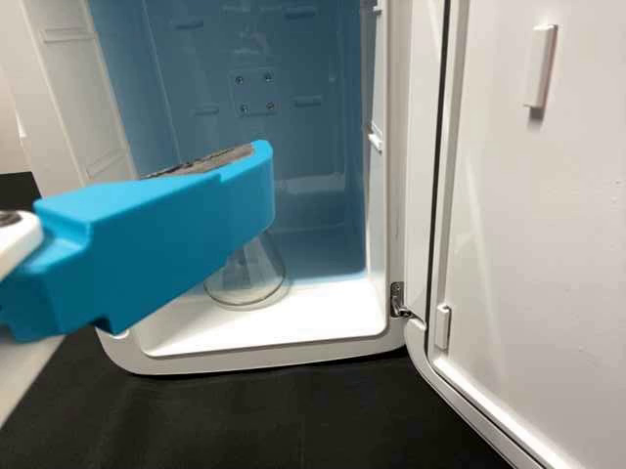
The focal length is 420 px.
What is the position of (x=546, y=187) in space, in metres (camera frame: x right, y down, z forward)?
(0.115, -0.023, 0.209)

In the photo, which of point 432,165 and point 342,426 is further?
point 342,426

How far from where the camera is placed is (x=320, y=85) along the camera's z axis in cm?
47.2

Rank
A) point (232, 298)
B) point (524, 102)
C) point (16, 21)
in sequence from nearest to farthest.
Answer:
point (524, 102) → point (16, 21) → point (232, 298)

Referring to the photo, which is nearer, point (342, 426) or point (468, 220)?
point (468, 220)

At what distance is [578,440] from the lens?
22.9 centimetres

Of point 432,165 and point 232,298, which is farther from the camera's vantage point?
point 232,298

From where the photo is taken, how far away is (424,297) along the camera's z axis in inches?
12.27

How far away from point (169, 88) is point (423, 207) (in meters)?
0.32

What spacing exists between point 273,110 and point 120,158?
18.5 cm

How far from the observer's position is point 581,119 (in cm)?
18.6

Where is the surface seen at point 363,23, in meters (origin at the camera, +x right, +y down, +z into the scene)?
(0.043, -0.168, 0.340)

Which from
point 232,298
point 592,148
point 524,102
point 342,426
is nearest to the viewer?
point 592,148

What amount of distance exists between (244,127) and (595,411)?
408mm

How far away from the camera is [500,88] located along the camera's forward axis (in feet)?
0.72

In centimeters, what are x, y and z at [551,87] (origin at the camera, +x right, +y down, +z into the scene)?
(10.9, -6.7, 19.4)

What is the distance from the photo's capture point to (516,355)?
0.25 m

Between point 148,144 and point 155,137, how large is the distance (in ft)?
0.08

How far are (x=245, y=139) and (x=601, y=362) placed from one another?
1.304 ft

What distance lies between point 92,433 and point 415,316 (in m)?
0.27

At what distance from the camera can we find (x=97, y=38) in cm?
34.1

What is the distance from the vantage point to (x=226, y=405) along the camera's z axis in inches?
13.92

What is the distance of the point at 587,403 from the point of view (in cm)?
21.8
